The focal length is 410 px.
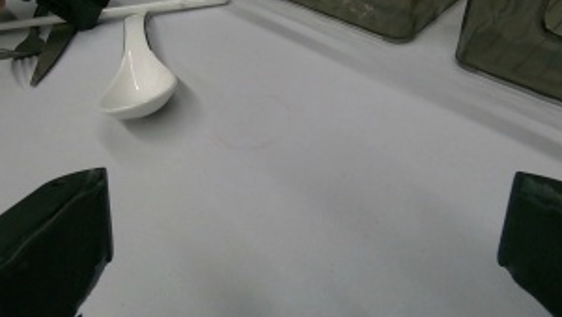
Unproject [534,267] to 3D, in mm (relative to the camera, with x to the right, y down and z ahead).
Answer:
(46, 20, 75)

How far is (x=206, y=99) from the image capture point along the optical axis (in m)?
0.222

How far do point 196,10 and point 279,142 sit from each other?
0.151m

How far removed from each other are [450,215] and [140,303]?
0.122 m

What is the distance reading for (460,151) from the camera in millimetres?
178

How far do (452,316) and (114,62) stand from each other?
9.31 inches

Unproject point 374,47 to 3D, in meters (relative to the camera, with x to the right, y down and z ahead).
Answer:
(0.053, -0.063, 0.232)

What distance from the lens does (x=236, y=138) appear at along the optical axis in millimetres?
200

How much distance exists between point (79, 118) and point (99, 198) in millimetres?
169

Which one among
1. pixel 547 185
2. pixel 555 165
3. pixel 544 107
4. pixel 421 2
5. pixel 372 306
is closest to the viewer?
pixel 547 185

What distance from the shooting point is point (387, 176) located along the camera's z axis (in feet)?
0.573

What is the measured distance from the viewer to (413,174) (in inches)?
6.82

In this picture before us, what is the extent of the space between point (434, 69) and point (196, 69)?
0.439 ft

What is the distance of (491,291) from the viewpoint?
13.8cm

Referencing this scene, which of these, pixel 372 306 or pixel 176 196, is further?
pixel 176 196

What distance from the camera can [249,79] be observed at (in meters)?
0.229

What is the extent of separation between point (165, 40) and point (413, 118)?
171 mm

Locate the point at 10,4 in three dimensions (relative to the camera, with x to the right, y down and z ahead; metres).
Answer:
(-0.236, -0.134, 0.338)

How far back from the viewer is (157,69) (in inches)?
8.88

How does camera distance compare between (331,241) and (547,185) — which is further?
(331,241)

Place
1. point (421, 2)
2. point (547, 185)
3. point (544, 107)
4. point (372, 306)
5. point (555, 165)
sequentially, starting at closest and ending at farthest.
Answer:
point (547, 185)
point (372, 306)
point (555, 165)
point (544, 107)
point (421, 2)

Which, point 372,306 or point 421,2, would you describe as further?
point 421,2

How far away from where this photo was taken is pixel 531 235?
0.075 meters
